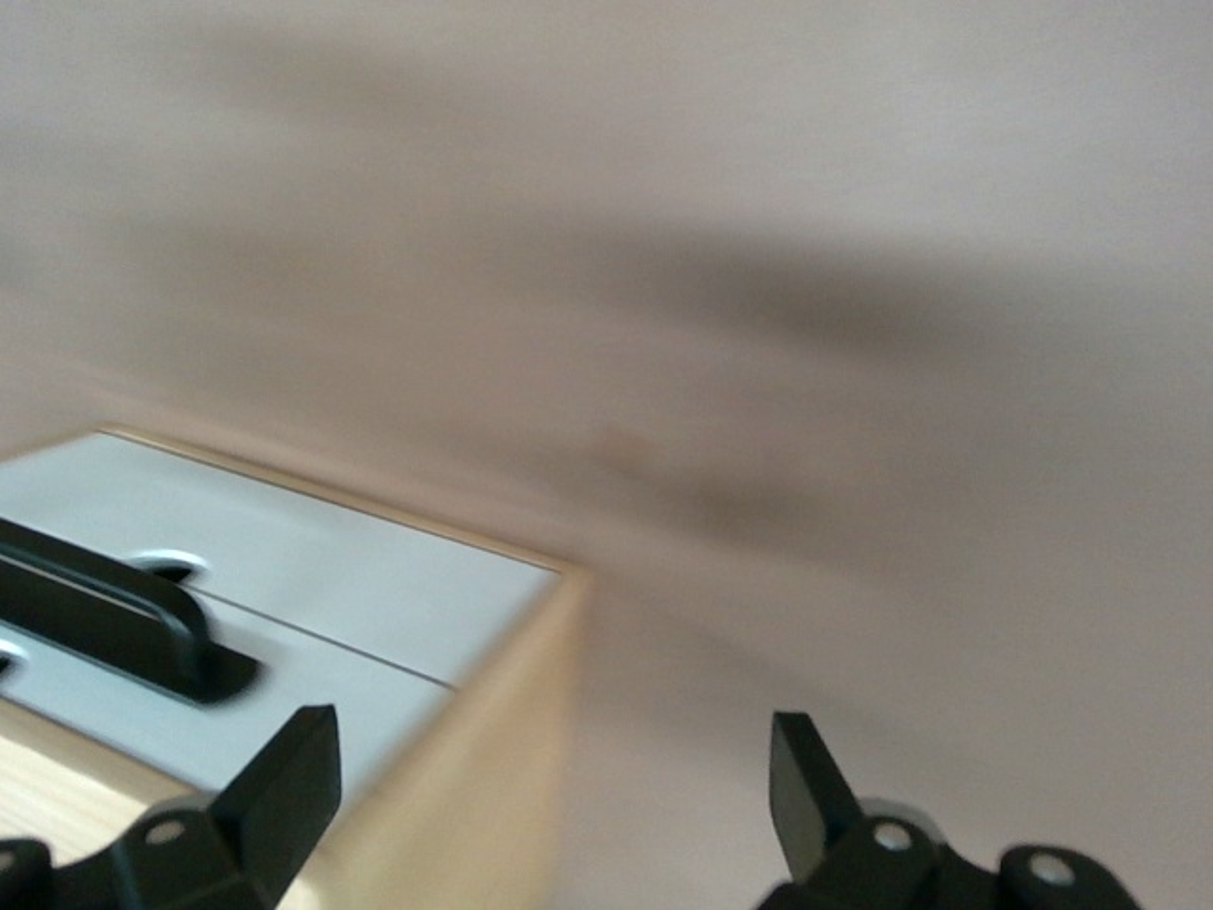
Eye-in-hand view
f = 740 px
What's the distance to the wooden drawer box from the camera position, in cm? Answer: around 30.2 cm
